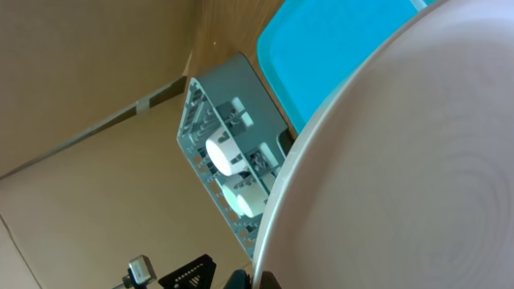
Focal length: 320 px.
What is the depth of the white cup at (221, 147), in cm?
71.0
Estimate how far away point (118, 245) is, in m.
1.106
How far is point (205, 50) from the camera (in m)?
0.721
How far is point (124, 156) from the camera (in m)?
1.152
